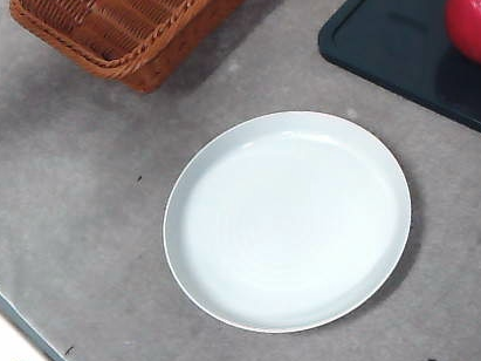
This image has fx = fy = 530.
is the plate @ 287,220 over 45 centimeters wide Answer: nope
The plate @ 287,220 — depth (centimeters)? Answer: 40.6 centimeters
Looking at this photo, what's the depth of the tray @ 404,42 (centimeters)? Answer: 44.7 centimeters
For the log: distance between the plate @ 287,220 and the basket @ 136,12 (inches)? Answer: 11.8 inches
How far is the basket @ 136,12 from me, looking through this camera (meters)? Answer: 0.547 meters
